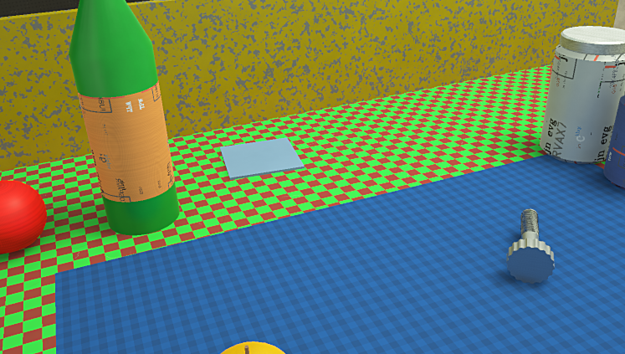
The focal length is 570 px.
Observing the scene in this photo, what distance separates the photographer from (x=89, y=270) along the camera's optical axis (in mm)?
535

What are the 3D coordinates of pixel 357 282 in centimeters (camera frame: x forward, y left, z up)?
(50.8, -4.0, -9.4)

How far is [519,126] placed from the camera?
0.801 metres

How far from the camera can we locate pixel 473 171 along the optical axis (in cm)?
68.8

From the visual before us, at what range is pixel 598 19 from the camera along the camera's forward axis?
47.04 inches

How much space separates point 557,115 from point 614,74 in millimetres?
74

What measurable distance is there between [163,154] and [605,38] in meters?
0.495

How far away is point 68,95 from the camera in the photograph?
82.9 centimetres

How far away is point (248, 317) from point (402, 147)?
0.364 m

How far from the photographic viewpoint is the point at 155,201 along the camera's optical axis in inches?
22.76

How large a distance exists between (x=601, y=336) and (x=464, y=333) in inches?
4.04

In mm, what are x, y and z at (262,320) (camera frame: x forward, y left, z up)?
(468, 41, -117)

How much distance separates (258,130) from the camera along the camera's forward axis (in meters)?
0.822

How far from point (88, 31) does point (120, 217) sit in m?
0.187

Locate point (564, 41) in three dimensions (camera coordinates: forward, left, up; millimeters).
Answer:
(656, -287, 155)

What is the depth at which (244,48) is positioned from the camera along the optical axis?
0.909 meters

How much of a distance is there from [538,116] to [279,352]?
2.016 feet

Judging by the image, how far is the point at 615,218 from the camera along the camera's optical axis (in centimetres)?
58.7
